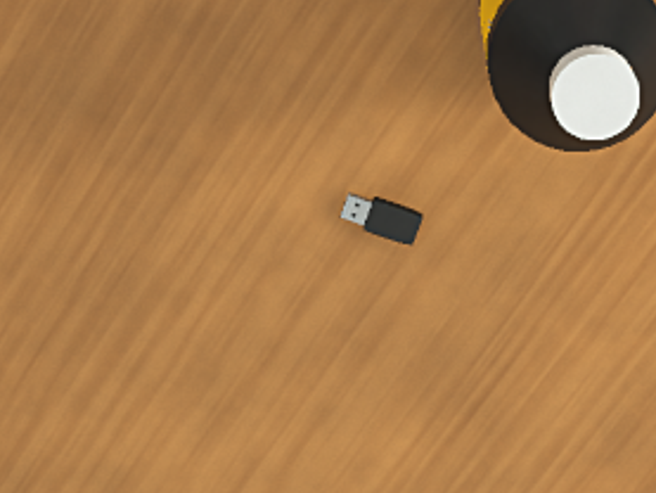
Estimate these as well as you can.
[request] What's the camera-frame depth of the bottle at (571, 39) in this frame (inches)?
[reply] about 18.7 inches
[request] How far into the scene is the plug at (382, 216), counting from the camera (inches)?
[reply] about 25.6 inches
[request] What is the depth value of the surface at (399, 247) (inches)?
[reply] about 26.1 inches
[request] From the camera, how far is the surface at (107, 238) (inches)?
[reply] about 26.5 inches
